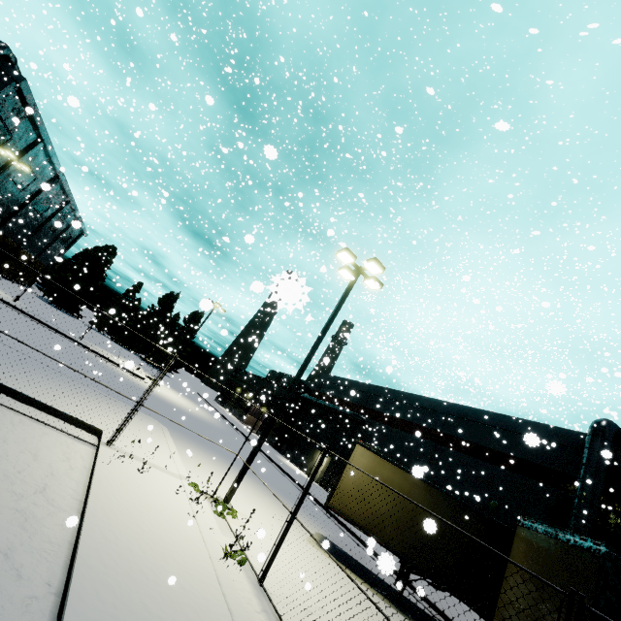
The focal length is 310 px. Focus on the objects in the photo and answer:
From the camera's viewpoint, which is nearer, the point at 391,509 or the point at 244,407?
the point at 391,509

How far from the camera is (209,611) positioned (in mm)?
4703

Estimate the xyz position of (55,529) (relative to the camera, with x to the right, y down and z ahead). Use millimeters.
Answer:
(-3868, 3322, 4715)

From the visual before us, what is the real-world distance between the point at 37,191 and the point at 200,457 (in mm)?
48277

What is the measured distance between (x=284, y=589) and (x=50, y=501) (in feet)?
17.2

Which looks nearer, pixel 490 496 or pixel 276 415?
pixel 276 415

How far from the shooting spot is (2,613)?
10.4 ft

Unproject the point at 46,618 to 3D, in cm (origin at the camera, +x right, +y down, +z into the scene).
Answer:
(-289, 337, 339)

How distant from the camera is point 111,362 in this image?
26.9 metres

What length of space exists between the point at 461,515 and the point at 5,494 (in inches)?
502

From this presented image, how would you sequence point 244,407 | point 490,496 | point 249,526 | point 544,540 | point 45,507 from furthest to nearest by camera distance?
point 244,407, point 490,496, point 249,526, point 544,540, point 45,507

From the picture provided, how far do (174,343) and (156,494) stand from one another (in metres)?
50.9

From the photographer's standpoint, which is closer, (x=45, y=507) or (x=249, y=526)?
(x=45, y=507)

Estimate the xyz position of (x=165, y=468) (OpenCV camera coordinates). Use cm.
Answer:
(-443, 481, 948)

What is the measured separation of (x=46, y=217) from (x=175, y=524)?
204 ft

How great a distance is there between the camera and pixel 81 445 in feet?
26.2

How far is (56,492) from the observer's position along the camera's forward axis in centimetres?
558

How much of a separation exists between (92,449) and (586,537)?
1071 centimetres

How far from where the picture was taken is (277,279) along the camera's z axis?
129cm

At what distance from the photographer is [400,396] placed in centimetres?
2917

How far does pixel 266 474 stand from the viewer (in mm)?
19797

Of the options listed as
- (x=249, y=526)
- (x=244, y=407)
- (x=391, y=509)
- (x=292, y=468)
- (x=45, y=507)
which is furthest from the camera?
(x=244, y=407)

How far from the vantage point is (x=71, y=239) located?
66875 mm
